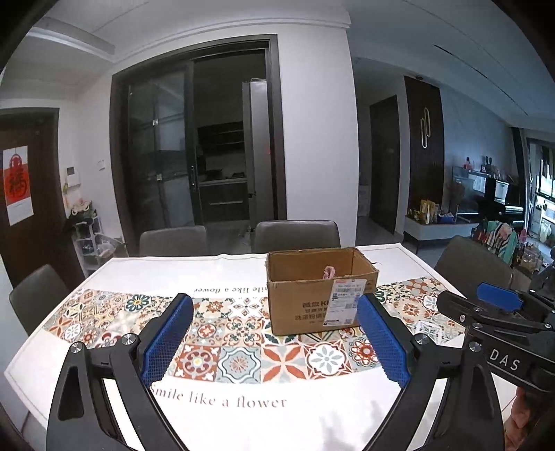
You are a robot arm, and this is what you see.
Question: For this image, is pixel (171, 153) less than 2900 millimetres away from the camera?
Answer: yep

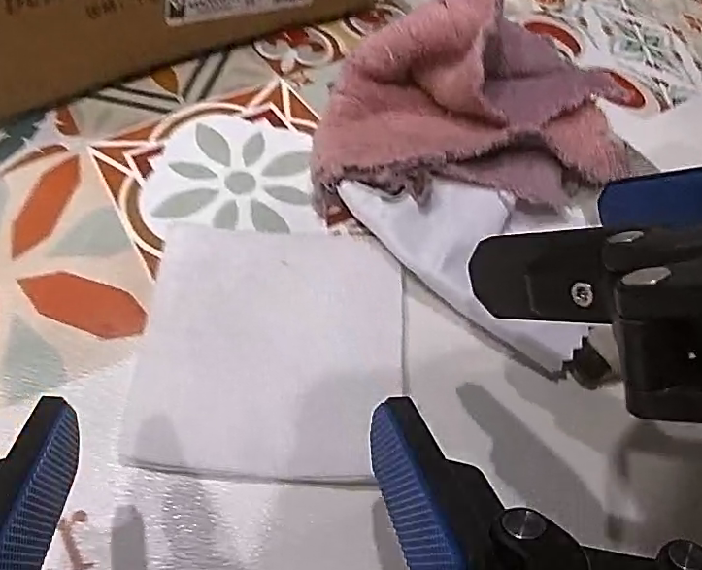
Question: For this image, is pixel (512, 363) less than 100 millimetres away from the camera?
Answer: nope

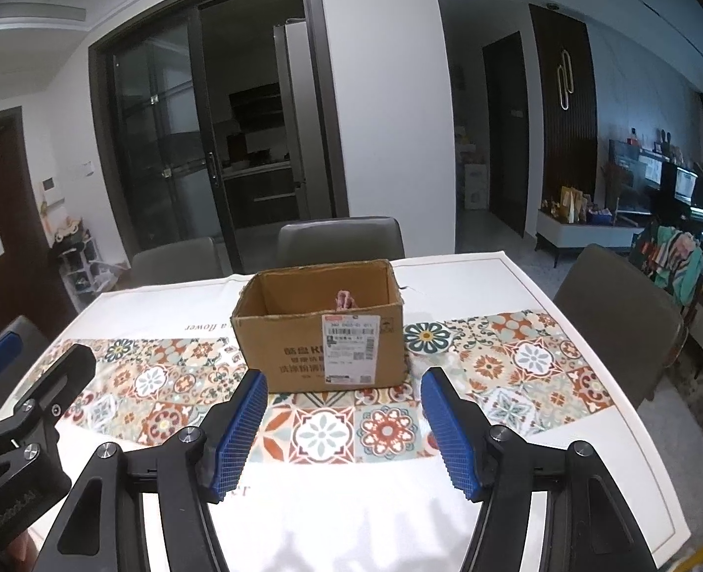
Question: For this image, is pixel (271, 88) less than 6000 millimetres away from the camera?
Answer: yep

